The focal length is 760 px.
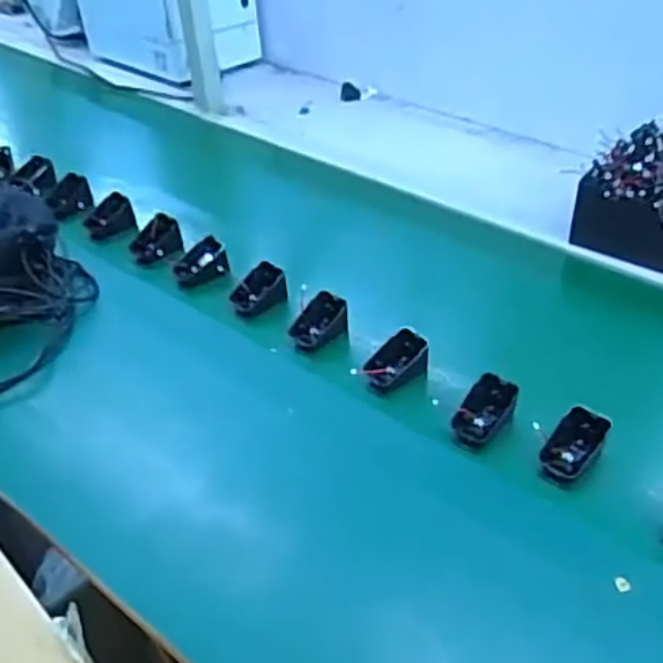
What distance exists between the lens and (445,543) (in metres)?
0.661

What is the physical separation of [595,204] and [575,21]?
0.537 meters

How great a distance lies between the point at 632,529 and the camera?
611 mm

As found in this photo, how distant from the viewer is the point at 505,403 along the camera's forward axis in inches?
28.21

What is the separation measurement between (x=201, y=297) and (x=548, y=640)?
59.1 cm

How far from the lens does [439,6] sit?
4.826ft

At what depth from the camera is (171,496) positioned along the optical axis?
0.707m

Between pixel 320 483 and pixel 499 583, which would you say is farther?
pixel 320 483

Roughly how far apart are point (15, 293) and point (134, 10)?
86.7 cm

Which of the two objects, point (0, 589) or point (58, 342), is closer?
point (0, 589)

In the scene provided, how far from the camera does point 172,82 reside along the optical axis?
1561mm

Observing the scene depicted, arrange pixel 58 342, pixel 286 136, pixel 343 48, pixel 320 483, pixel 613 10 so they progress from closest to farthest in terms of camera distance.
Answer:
pixel 320 483
pixel 58 342
pixel 613 10
pixel 286 136
pixel 343 48

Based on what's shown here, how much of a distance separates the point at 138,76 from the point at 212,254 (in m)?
0.809

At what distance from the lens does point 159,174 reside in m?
1.724

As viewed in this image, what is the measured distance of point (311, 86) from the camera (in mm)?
1536

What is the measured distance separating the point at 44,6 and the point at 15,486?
55.09 inches

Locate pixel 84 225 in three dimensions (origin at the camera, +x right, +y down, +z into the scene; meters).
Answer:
(-0.335, -0.138, 1.108)

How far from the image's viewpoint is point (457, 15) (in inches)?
57.38

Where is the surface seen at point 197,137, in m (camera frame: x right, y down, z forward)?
(-0.255, -0.368, 1.577)

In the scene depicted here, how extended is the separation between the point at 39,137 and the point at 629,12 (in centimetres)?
150.3

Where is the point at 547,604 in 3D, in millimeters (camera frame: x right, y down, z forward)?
(177, 224, 582)

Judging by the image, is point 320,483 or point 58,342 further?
point 58,342

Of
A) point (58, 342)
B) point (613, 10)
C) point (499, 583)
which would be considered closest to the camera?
point (499, 583)
